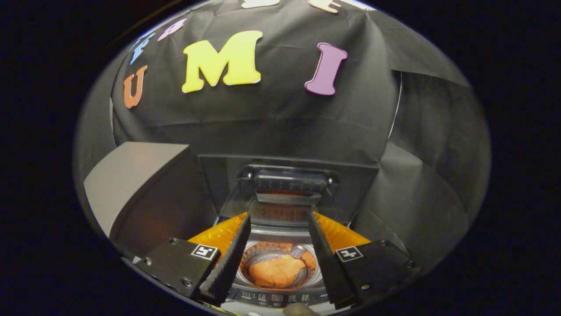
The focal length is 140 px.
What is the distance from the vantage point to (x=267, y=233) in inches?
12.51

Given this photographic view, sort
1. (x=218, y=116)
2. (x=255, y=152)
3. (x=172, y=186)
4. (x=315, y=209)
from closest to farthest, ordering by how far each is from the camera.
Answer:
(x=172, y=186), (x=315, y=209), (x=218, y=116), (x=255, y=152)

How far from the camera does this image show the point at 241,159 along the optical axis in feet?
0.762

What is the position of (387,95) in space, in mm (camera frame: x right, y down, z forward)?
(431, -311, 408)

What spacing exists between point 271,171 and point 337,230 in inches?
6.39

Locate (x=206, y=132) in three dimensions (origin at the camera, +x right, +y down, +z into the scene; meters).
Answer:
(-0.351, -0.139, 0.557)

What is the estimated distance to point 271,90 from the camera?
48.1 centimetres

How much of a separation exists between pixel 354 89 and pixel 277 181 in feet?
1.756

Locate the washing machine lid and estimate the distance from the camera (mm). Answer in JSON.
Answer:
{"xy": [289, 181], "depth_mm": 237}

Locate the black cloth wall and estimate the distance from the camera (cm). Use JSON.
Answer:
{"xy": [271, 118], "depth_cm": 55.3}

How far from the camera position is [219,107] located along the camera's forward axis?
0.496 metres

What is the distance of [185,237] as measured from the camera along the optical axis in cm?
21.6

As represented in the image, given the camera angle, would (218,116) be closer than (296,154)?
Yes

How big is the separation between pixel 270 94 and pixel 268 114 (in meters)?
0.096

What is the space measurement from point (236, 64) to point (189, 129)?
0.392 m

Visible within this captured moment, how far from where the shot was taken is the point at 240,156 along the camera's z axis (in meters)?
0.232

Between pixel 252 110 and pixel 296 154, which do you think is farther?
pixel 296 154

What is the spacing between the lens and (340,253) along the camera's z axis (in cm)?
6.2

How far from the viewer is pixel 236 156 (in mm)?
230

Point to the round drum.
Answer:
[252, 263]

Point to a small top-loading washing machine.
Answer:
(280, 298)
